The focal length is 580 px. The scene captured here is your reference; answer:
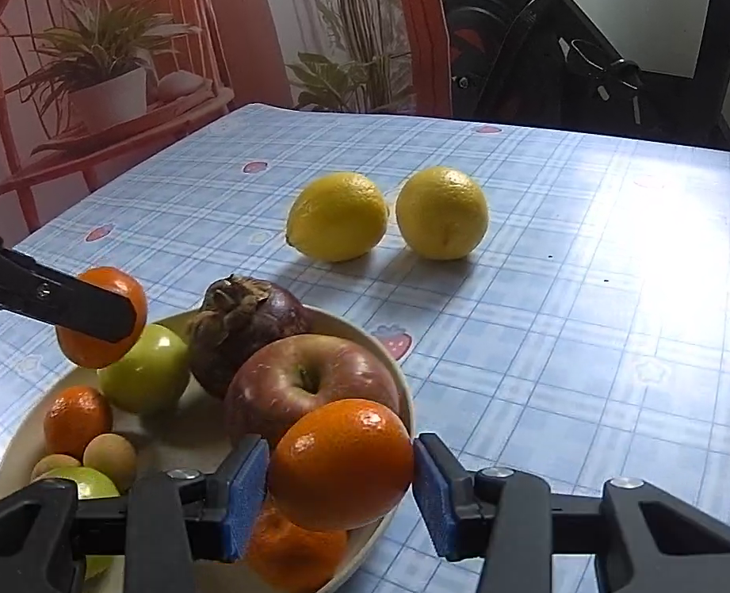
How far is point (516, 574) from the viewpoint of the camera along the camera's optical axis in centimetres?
6.6

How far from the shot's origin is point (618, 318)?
0.981ft

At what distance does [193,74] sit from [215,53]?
0.06m

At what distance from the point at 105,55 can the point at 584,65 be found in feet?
2.59

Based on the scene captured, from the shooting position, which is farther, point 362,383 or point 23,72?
point 23,72

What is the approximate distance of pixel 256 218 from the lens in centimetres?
46.5

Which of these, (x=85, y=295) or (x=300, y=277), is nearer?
(x=85, y=295)

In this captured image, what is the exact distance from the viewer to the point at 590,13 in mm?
1276

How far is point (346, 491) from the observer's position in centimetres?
13.2

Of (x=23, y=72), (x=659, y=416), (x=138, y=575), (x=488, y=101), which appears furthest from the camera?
(x=488, y=101)

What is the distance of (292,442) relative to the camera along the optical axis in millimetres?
138

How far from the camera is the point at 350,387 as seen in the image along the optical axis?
210mm

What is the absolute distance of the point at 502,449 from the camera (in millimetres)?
247

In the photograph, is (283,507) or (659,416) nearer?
(283,507)

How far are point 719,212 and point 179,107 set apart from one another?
0.91m

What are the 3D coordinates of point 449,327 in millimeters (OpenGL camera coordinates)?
(45, -16, -319)

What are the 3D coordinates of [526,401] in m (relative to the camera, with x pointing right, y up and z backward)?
(0.075, -0.048, -0.266)

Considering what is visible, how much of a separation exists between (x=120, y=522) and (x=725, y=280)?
33.8cm

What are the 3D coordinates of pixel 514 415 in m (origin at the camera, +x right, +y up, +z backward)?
(0.068, -0.053, -0.260)

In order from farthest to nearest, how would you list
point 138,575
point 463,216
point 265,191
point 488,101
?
point 488,101, point 265,191, point 463,216, point 138,575

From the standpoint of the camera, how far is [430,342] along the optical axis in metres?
0.31

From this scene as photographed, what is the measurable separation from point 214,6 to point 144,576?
107.7 cm

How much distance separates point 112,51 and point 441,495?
1007 mm
